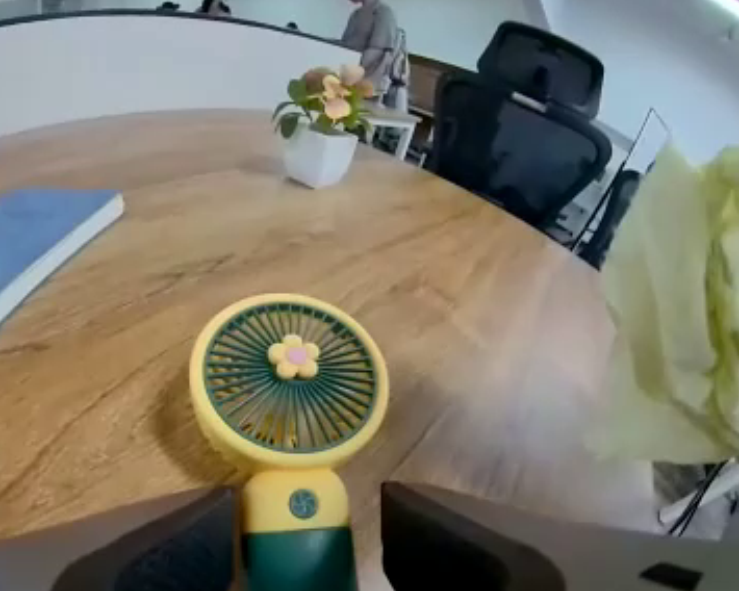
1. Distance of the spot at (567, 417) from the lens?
8.5 in
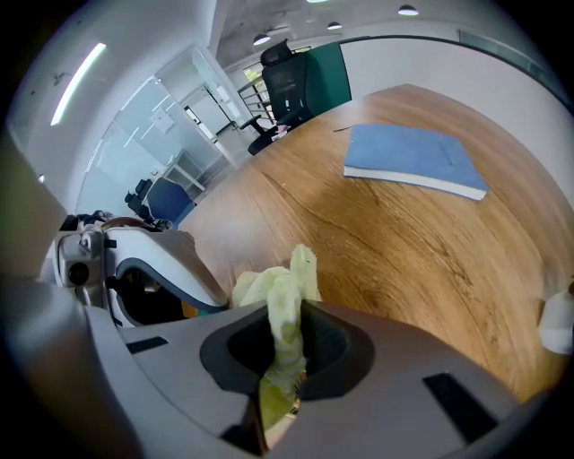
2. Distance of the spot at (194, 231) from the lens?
10.6 in
